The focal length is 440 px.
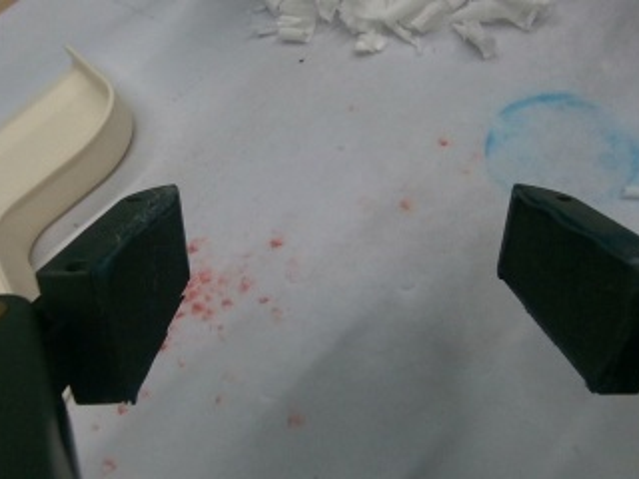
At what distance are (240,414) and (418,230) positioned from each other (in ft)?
0.252

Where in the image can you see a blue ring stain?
(564, 140)

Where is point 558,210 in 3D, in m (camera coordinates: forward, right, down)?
(0.082, 0.045, -0.006)

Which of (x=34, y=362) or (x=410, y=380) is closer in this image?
(x=34, y=362)

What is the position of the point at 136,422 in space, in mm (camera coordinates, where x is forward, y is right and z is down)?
(130, -55, 55)

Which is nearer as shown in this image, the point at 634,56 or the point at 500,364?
the point at 500,364

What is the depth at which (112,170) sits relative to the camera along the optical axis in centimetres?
19.3

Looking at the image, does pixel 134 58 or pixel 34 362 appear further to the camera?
pixel 134 58

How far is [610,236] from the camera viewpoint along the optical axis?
7.4 centimetres

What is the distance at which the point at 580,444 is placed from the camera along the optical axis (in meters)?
0.099

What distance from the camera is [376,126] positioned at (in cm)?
16.6

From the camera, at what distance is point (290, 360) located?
127 mm

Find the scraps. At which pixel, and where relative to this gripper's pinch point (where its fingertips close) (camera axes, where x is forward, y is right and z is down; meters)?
[398,22], offset (0.082, 0.029, -0.091)

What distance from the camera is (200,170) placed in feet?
0.586

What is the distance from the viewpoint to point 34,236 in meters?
0.178

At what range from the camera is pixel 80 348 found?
72 mm

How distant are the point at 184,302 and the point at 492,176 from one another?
11.1 centimetres

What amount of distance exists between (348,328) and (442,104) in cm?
9.3
